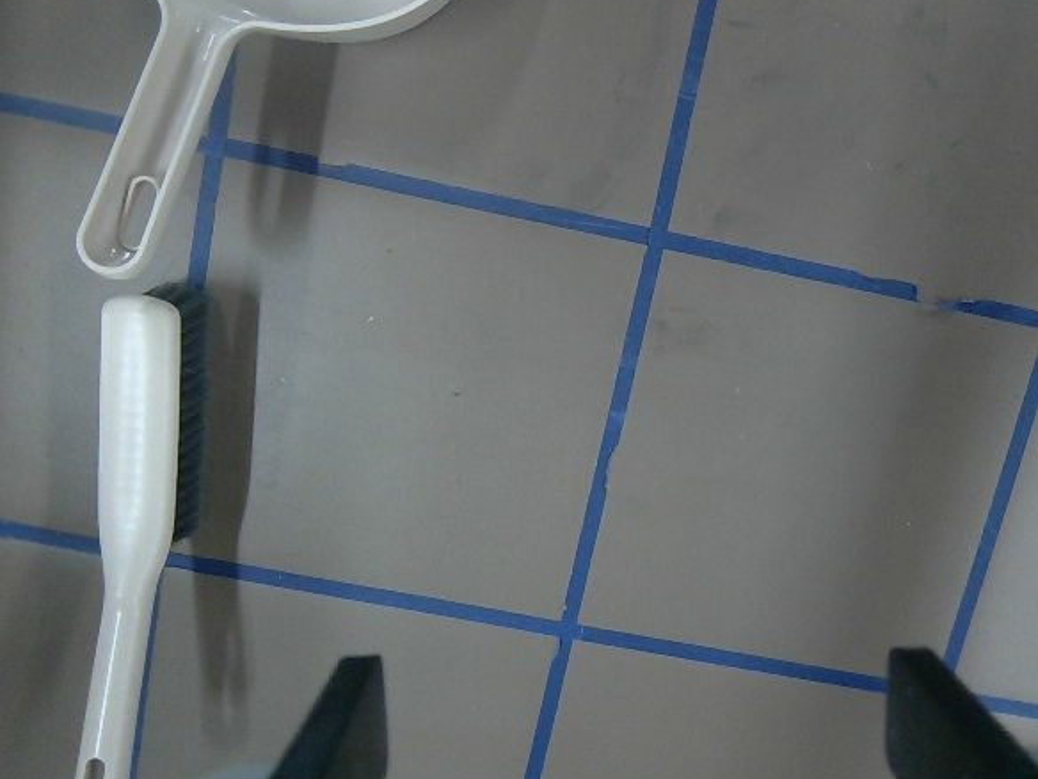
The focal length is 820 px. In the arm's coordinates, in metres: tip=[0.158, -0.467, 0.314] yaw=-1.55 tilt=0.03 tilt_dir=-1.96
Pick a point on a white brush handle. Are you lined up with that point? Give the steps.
White brush handle: pixel (139, 372)
Where the gripper would land: (577, 416)
Offset right in the image ≈ -0.217 m
Offset up in the image ≈ 0.037 m
Image right, in the arm's axes = (cos(yaw), sin(yaw)) = (cos(-1.55), sin(-1.55)) = (0.021, -1.000)
Image up, in the arm's axes = (-sin(yaw), cos(yaw)) = (1.000, 0.021)
Move = offset right * image right + offset up * image up = -0.217 * (0.021, -1.000) + 0.037 * (1.000, 0.021) = (0.032, 0.218) m
New position = tip + move = (0.158, -0.467) + (0.032, 0.218) = (0.190, -0.249) m
Distance to move = sqrt(0.032^2 + 0.218^2) = 0.220 m
Lined up (within 0.02 m)? 0.220 >= 0.02, so no
